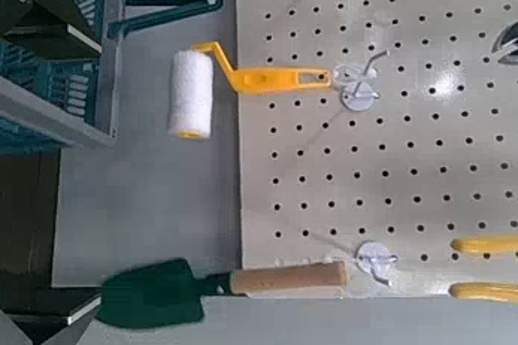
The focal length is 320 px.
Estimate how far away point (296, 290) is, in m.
0.332
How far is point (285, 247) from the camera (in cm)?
34.2
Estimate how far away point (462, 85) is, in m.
0.342
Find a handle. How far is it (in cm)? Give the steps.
Location: (312, 275)
Endpoints: (230, 282), (344, 273)
Size in pixels = sqrt((344 - 230)^2 + (282 - 273)^2) = 114 px
Real size: about 8.9 cm
Depth = focal length * real size / size in pixels = 320 * 8.9 / 114 = 25.0 cm
